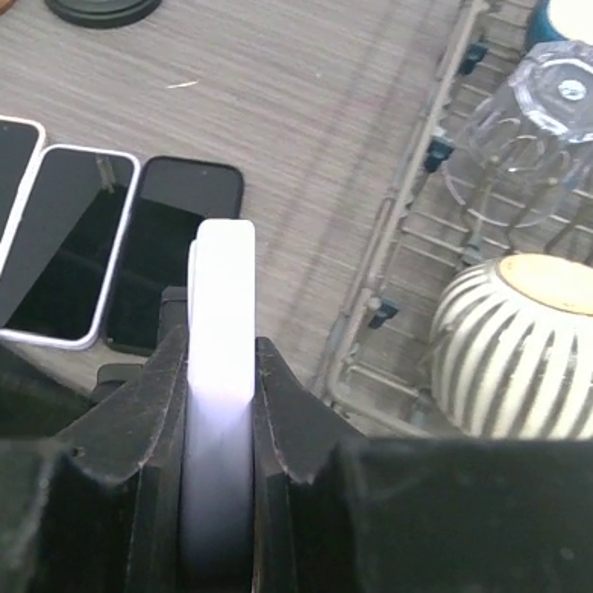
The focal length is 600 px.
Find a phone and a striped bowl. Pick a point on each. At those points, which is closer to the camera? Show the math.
Phone: at (49, 296), depth ≈ 38.2 cm
Striped bowl: at (548, 352), depth ≈ 24.5 cm
Comparison: 24.5 < 38.2
Closer to the camera: striped bowl
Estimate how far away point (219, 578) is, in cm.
9.5
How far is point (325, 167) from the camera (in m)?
0.446
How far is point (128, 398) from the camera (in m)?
0.099
